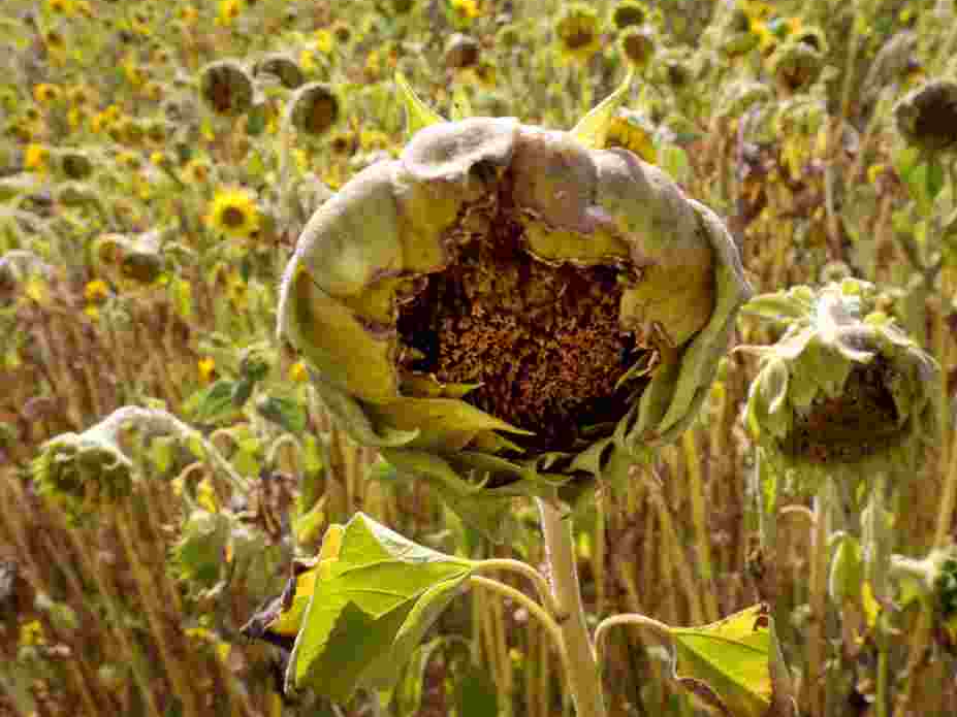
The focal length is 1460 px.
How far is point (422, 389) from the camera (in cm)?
53.4
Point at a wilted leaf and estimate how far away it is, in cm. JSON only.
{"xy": [371, 609], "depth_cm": 55.2}
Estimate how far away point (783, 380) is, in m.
0.71
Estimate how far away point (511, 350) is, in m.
0.55
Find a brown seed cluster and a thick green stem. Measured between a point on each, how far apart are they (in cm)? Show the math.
Brown seed cluster: pixel (524, 337), depth ≈ 54.8 cm
Thick green stem: pixel (571, 614), depth ≈ 57.9 cm
Offset across the image ≈ 11.1 cm
Depth offset = 57.9 - 54.8 = 3.1 cm
Straight-line distance = sqrt(offset across the image^2 + depth offset^2) = sqrt(11.1^2 + 3.1^2) = 11.5 cm
